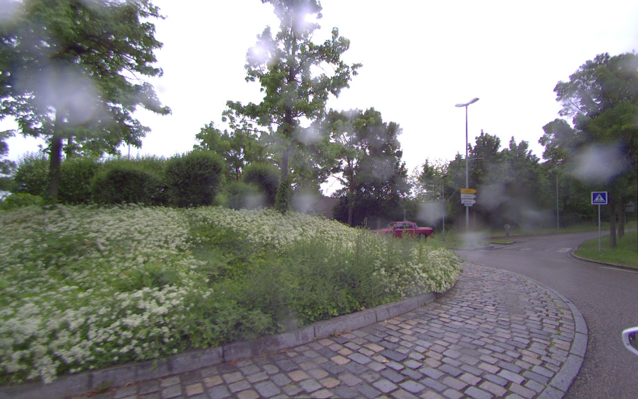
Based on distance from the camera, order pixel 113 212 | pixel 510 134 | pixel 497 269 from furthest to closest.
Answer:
pixel 510 134
pixel 497 269
pixel 113 212

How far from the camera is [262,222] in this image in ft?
22.9

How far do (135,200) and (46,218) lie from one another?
2424 mm

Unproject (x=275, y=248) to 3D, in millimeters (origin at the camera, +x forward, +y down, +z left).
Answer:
(6198, 849, 860)

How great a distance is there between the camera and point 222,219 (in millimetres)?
7325

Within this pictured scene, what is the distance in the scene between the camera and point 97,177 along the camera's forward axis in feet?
28.2

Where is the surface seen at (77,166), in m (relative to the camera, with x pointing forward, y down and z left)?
(10.34, -1.08, 7.71)

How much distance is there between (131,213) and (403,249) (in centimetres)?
531

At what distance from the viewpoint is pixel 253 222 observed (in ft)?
23.2

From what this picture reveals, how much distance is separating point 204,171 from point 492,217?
53.5m

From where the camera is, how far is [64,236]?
4.19m

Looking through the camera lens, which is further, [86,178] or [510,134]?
[510,134]

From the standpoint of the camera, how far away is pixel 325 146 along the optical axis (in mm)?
8366

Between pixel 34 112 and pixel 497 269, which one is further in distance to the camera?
pixel 497 269

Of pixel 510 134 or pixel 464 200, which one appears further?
pixel 510 134

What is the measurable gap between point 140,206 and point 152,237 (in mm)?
2618

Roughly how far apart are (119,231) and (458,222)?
46411mm

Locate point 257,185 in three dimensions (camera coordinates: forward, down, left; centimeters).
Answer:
(1175, -57, 229)

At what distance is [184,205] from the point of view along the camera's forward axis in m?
10.2

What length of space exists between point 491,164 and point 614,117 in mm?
21021

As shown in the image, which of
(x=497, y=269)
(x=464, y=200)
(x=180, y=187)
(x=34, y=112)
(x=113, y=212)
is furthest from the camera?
(x=464, y=200)

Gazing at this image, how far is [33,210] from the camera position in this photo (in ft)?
19.2

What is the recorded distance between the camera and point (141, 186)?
8282 mm
